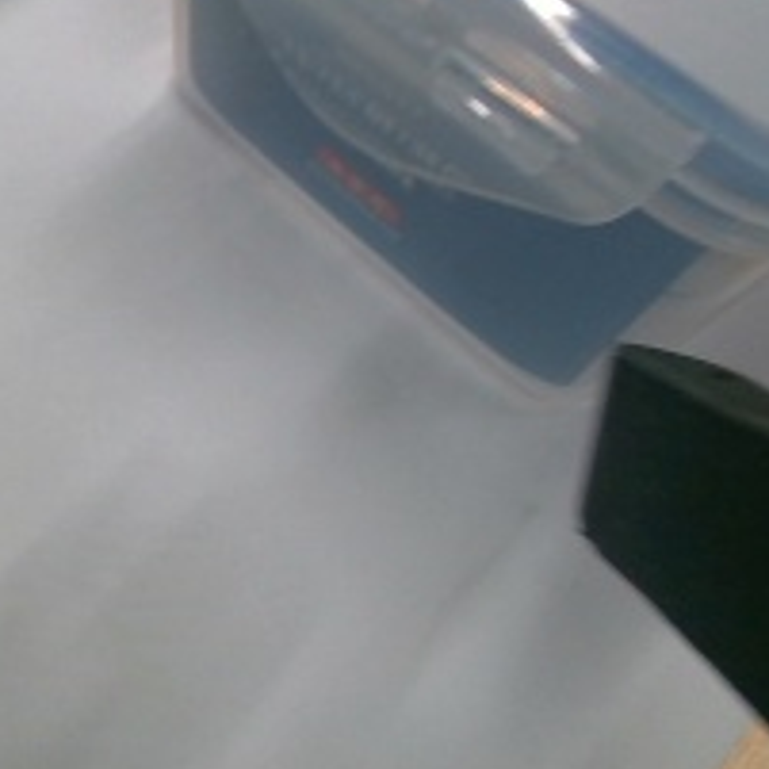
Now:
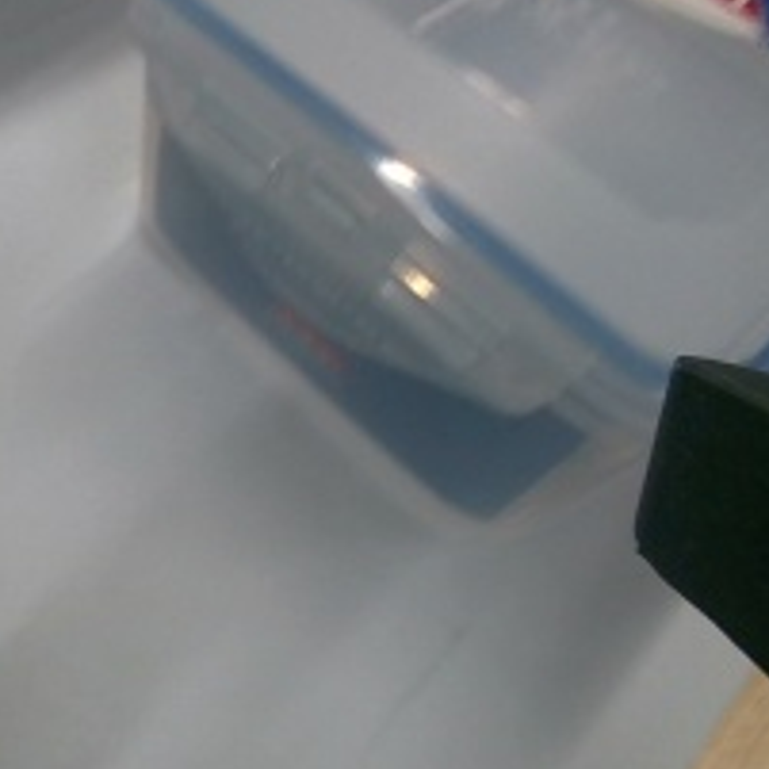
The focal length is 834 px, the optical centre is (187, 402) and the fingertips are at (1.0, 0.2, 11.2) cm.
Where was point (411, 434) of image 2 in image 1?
[479, 292]
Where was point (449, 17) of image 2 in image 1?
out of view
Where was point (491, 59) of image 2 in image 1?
out of view
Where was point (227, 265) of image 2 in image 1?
[269, 115]
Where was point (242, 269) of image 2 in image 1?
[285, 117]
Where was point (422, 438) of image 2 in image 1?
[492, 295]
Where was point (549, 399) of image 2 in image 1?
[645, 198]
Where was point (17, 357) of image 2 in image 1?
[45, 228]
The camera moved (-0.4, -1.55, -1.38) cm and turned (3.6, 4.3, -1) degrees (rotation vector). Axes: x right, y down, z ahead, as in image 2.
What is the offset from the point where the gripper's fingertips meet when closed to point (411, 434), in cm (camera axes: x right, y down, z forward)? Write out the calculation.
In image 1: (479, 292)
Lens distortion: small
With the camera's turn undone = (479, 292) rotated by (-3.6, -4.3, 1) degrees = (410, 351)
Parallax in y = 351 - 434 = -83 px
Pixels from centre = 351 - 402 = -51 px
Depth = (focal length · move down - pixels from centre · move ahead) / parallax = (834 · (-1.55) - (-51) · (-1.38)) / (-83) = (-1292.7 - 70.38) / (-83) = -1363.08 / (-83) = 16.4 cm
Right of the camera = (x - centre x) · depth / focal length = (411 - 187) · 16.4 / 834 = 4.4 cm
Down from the camera = (y - centre y) · depth / focal length = (434 - 402) · 16.4 / 834 = 0.6 cm
Offset = (right, down, depth) - fingertips = (4.4, 0.6, 16.4) - (1.0, 0.2, 11.2) = (3.4, 0.4, 5.2) cm
Would closing now pinch that exact spot? no
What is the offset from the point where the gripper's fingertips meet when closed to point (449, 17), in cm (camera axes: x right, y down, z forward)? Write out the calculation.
In image 1: out of view, so can't triangulate
Estimated depth ≈ 13.6 cm
Right of the camera = (x - centre x) · depth / focal length = (449 - 187) · 13.6 / 834 = 4.3 cm
Down from the camera = (y - centre y) · depth / focal length = (17 - 402) · 13.6 / 834 = -6.3 cm
Offset = (right, down, depth) - fingertips = (4.3, -6.3, 13.6) - (1.0, 0.2, 11.2) = (3.3, -6.5, 2.4) cm
Would closing now pinch that exact spot? no
